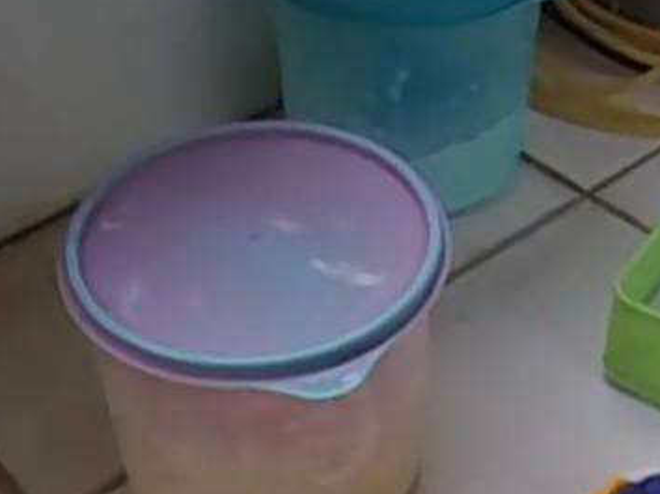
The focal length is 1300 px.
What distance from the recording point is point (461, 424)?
2.226ft

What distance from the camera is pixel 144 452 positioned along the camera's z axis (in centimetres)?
59.5

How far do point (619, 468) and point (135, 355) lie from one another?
10.67 inches

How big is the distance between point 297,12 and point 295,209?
0.193 meters

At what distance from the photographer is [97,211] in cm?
59.1

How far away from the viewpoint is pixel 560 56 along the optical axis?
0.887m

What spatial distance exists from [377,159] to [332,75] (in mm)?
160

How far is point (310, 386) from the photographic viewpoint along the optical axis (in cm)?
51.3

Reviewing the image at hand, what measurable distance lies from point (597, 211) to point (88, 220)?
14.04 inches

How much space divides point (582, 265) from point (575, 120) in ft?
0.492

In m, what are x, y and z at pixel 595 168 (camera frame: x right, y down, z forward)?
(0.170, -0.050, 0.850)

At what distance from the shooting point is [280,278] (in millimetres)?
556

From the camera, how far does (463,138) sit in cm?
77.4

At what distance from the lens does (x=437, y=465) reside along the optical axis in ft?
2.144

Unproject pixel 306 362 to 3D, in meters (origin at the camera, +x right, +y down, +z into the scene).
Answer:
(-0.009, 0.046, 0.518)

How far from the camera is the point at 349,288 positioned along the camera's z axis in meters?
0.553

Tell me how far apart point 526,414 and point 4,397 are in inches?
10.91

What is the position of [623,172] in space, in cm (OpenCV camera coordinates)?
(18.7, -4.7, 84.5)
